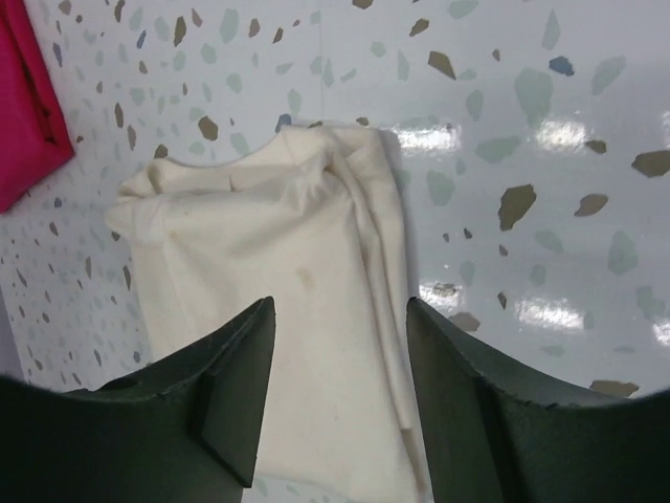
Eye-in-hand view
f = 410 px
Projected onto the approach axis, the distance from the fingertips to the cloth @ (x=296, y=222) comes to 3.4 inches.
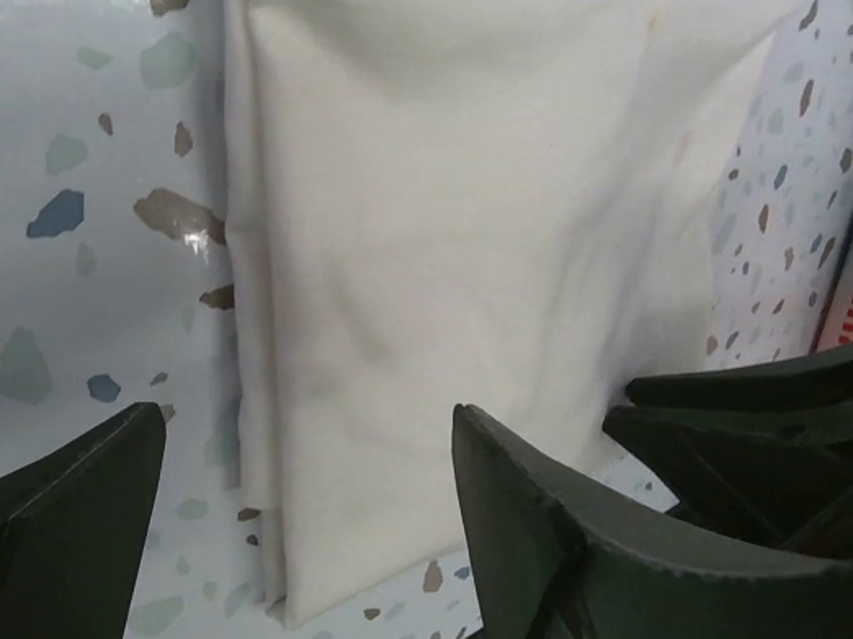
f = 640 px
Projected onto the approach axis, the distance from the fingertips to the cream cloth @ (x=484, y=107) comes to 3.6 inches.
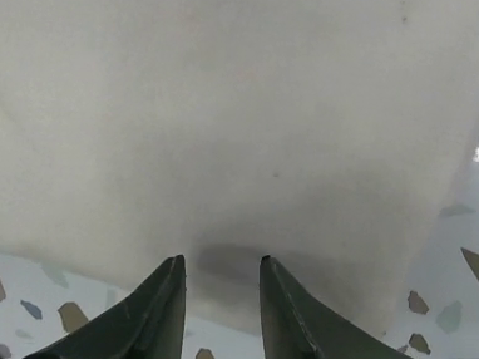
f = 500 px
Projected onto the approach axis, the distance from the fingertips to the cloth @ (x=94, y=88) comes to 1.7 inches.
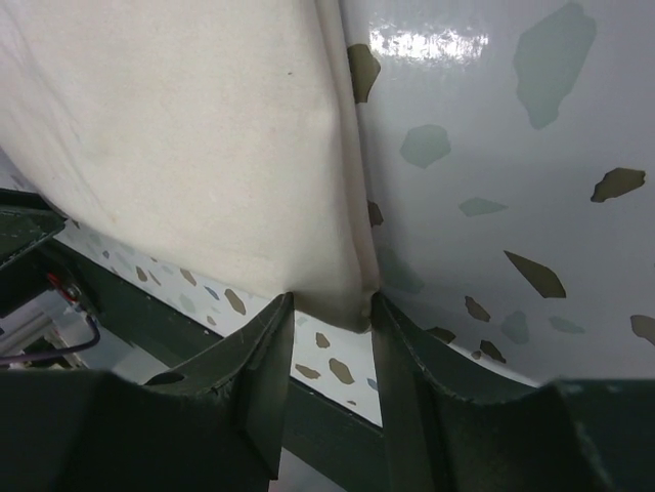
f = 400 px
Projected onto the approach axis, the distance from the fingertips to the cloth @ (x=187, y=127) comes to 1.3 inches.
